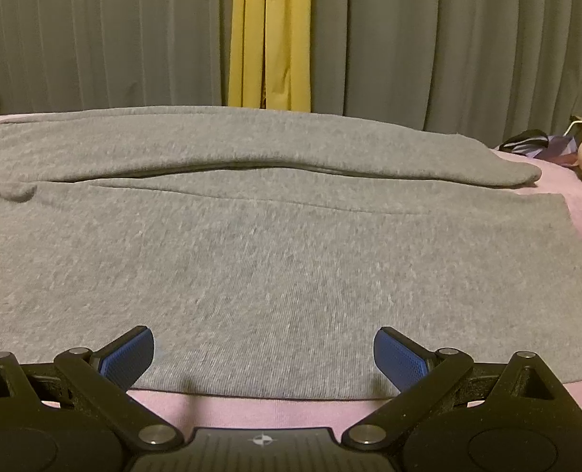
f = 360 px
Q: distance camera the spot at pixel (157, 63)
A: It's 121.0 cm away.
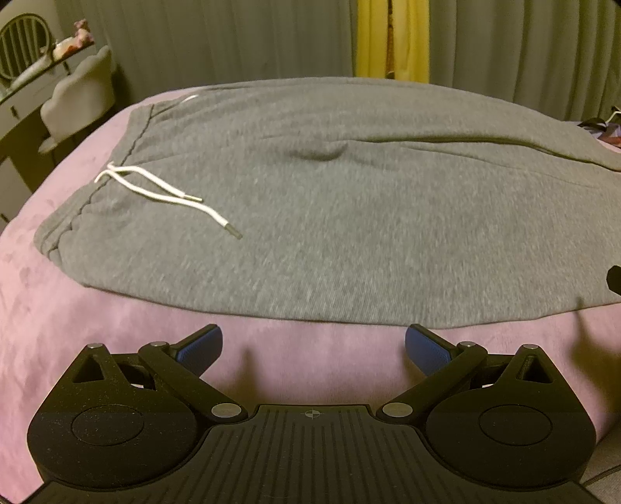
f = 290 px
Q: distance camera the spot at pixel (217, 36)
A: It's 103.1 cm away.
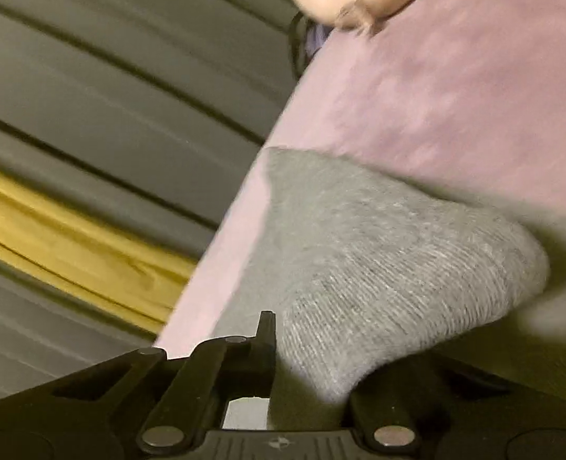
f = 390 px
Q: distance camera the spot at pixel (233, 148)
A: It's 122.4 cm away.
